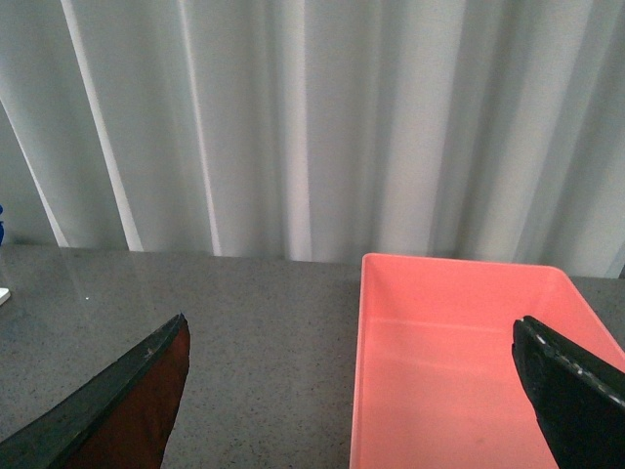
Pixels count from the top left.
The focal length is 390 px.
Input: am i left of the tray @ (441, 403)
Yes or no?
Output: yes
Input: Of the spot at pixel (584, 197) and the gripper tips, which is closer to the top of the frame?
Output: The spot at pixel (584, 197).
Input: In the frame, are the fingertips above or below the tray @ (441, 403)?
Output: Above.
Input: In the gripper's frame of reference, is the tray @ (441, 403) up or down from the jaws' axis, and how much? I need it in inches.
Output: 11.6 inches down.
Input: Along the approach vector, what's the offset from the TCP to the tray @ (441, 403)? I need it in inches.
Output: Approximately 7.8 inches.
